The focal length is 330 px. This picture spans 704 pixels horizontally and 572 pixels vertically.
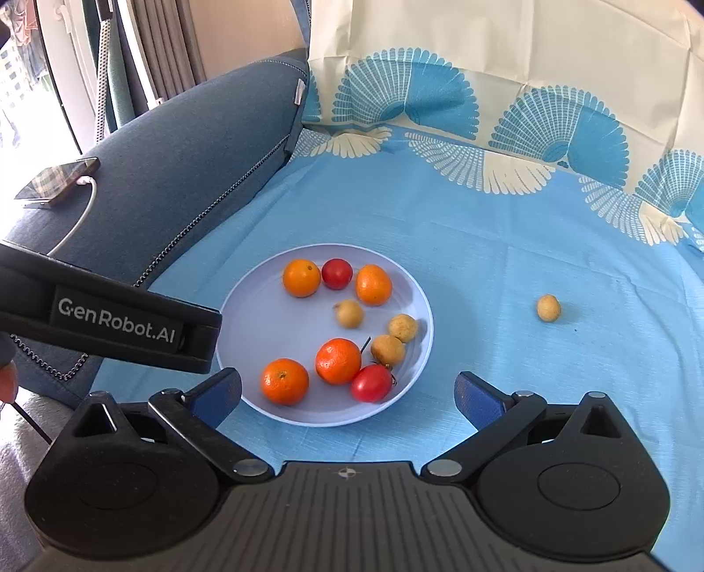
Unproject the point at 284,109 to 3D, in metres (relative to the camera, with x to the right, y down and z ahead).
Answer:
(-0.110, -0.319, 0.495)

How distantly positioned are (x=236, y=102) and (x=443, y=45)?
34.2 cm

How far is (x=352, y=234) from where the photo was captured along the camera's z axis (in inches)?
15.41

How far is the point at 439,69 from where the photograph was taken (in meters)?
0.434

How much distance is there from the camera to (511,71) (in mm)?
391

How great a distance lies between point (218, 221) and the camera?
42.0cm

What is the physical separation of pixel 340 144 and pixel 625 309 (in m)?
0.506

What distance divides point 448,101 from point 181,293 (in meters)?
0.496

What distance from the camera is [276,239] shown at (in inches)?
15.39

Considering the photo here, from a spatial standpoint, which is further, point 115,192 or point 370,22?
point 370,22

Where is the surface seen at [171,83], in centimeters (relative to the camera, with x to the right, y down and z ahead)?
(-49.7, -59.8, 68.9)

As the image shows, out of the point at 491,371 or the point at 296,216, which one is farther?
the point at 296,216

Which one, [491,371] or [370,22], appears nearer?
[491,371]

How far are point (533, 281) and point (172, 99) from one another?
57.6 centimetres

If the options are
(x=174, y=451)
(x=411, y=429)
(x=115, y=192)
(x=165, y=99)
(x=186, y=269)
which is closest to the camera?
(x=174, y=451)

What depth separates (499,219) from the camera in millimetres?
400

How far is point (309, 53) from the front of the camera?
1.752ft

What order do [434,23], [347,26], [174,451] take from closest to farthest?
1. [174,451]
2. [434,23]
3. [347,26]

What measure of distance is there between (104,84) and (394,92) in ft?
2.039

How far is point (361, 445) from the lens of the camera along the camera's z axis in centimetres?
24.0

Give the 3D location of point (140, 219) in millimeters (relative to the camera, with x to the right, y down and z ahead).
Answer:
(-227, -83, 303)

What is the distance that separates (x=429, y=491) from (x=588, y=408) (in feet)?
0.190

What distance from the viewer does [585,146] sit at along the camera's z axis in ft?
1.356
